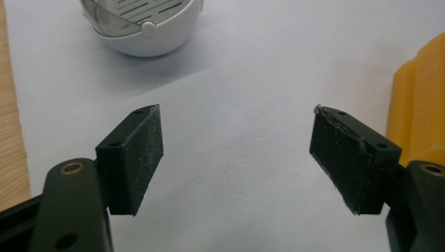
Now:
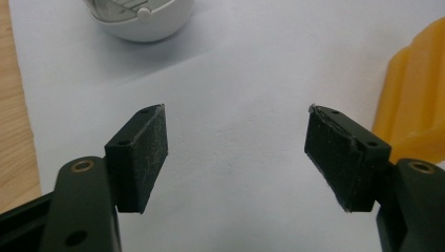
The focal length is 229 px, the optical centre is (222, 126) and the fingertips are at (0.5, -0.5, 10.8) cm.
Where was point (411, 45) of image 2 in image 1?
[417, 58]
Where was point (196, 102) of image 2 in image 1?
[202, 117]
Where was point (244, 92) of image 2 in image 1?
[250, 107]
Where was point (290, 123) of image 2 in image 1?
[300, 138]
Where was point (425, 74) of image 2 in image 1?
[438, 85]
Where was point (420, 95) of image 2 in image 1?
[437, 106]
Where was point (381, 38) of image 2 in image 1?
[384, 52]
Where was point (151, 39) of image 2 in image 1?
[154, 54]
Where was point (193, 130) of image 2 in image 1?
[200, 147]
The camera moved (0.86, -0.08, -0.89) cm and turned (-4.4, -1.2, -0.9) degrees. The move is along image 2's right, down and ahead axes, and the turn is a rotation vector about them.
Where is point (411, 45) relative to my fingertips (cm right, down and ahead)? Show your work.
In image 1: (417, 58)
Lens distortion: small
Without the rotation = (417, 58) rotated by (4.4, 1.2, 0.9) degrees = (432, 40)
Disparity in x = 432 - 411 = 21 px
Pixels from centre = 432 - 222 = 210 px
Depth = (focal length * move right - pixels from centre * move ahead) / disparity = (229 * 0.86 - 210 * (-0.89)) / 21 = (196.94 - (-186.9)) / 21 = 383.84 / 21 = 18.3 cm
Right of the camera ≈ 15.3 cm
Down from the camera ≈ -6.5 cm
Offset = (right, down, depth) - fingertips = (15.3, -6.5, 18.3) - (0.5, -0.5, 10.8) = (14.8, -6.0, 7.5) cm
Between the fingers? no
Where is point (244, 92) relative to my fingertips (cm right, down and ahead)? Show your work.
In image 1: (250, 107)
Lens distortion: small
Without the rotation = (250, 107) rotated by (4.4, 1.2, 0.9) degrees = (256, 90)
Disparity in x = 256 - 244 = 12 px
Pixels from centre = 256 - 222 = 34 px
Depth = (focal length * move right - pixels from centre * move ahead) / disparity = (229 * 0.86 - 34 * (-0.89)) / 12 = (196.94 - (-30.26)) / 12 = 227.2 / 12 = 18.9 cm
Right of the camera = (x - centre x) * depth / focal length = (244 - 222) * 18.9 / 229 = 1.8 cm
Down from the camera = (y - centre y) * depth / focal length = (92 - 126) * 18.9 / 229 = -2.8 cm
Offset = (right, down, depth) - fingertips = (1.8, -2.8, 18.9) - (0.5, -0.5, 10.8) = (1.3, -2.3, 8.1) cm
Between the fingers? no
